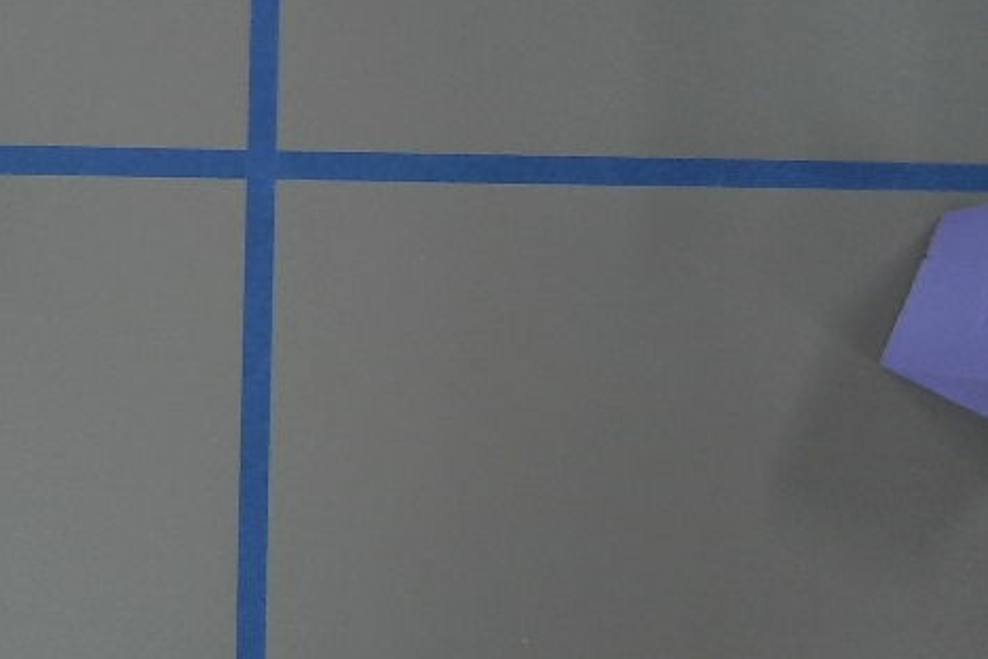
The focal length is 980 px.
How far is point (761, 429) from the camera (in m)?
0.34
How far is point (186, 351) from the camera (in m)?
0.33
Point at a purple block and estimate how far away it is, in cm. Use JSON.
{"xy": [967, 339], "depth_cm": 29.7}
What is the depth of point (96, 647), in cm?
33.2
